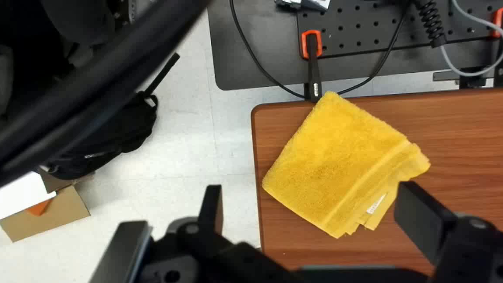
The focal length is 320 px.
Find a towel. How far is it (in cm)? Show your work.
Location: (334, 161)
Edge pixels: (309, 222), (383, 121)
Apparent span = sqrt((383 - 309)^2 + (222 - 121)^2) = 125 px
Actual span ≈ 17.8 cm
Distance from the camera = focal length * actual span / apparent span = 320 * 17.8 / 125 = 45.6 cm
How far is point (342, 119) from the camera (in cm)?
45.1
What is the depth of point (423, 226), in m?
0.130
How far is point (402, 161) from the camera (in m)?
0.432
